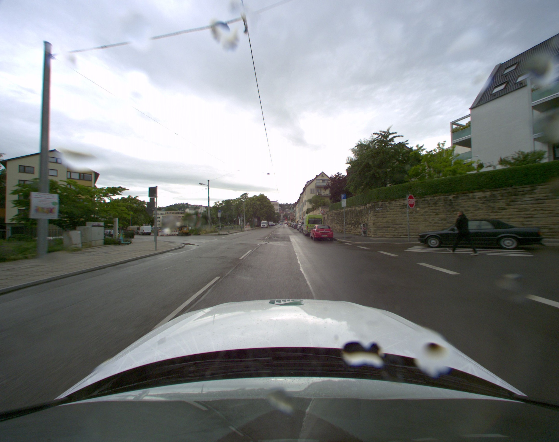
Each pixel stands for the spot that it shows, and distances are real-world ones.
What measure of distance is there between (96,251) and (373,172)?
66.3ft

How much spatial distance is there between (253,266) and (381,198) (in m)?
14.3

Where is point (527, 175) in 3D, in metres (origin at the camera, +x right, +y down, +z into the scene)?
(13.93, -2.48, 11.92)

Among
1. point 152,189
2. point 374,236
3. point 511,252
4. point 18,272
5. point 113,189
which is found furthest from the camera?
point 113,189

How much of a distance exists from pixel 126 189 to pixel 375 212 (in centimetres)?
2279

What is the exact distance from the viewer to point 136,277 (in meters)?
6.23

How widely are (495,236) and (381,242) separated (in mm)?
5887

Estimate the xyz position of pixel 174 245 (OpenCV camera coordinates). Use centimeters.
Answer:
(-744, 176, 1433)

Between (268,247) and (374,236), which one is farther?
(374,236)

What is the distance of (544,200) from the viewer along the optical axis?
1129 cm

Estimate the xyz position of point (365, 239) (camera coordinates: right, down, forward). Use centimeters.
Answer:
(643, 149, 1641)

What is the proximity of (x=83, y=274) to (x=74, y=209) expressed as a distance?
1286 cm

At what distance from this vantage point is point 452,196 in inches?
553

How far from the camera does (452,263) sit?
6595mm

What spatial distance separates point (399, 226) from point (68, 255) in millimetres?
20358

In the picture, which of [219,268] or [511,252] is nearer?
[219,268]

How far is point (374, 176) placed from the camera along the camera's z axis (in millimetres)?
19433

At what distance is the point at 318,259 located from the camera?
27.3ft

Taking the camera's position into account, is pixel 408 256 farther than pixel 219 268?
Yes

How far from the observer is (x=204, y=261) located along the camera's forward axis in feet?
28.2

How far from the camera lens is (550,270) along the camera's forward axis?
17.3ft

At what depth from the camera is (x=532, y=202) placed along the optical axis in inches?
456

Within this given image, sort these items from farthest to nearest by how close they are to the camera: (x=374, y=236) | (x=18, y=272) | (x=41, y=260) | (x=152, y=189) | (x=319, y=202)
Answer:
(x=319, y=202)
(x=374, y=236)
(x=152, y=189)
(x=41, y=260)
(x=18, y=272)
